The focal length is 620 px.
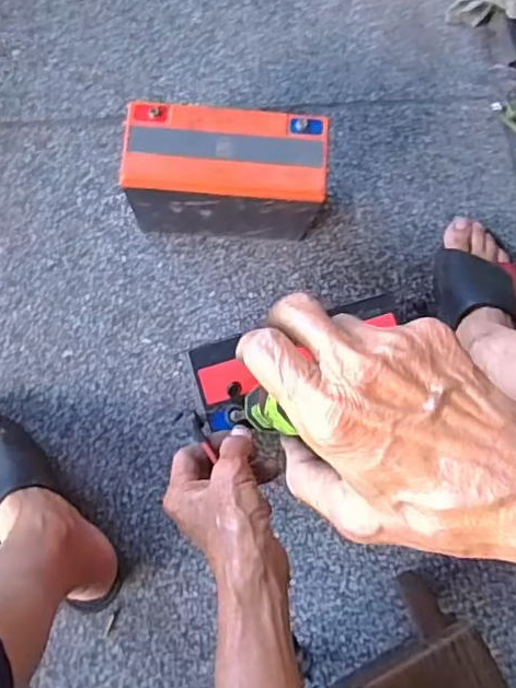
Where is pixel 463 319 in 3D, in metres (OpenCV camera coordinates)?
(0.205, -0.026, 0.630)

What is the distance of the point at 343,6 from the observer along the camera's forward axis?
2.450 ft

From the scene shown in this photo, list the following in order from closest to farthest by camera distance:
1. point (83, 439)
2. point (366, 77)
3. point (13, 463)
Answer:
point (13, 463) < point (83, 439) < point (366, 77)

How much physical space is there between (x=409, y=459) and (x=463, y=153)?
1.949ft

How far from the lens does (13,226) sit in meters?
0.681

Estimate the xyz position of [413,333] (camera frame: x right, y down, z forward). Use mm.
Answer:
(64, -5, 261)

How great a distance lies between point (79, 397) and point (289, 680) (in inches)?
15.59

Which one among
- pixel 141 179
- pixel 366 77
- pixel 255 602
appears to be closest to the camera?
pixel 255 602

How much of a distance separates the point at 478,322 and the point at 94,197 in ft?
1.428

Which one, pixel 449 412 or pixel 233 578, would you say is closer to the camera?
pixel 449 412

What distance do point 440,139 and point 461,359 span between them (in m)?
0.558

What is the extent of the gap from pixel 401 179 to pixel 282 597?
0.508 m

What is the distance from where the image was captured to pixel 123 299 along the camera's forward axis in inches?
26.93

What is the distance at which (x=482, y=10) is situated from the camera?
0.728 m

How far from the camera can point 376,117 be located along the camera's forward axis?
732 millimetres

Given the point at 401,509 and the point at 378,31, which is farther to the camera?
the point at 378,31

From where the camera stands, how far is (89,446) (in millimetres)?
670

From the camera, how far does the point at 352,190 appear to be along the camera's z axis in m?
0.721

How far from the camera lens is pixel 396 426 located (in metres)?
0.244

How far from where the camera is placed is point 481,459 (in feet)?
0.785

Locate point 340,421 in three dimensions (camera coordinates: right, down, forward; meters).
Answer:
(0.031, 0.029, 0.246)

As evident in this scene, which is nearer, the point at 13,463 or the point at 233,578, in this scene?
the point at 233,578

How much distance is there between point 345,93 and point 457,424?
59.1 centimetres
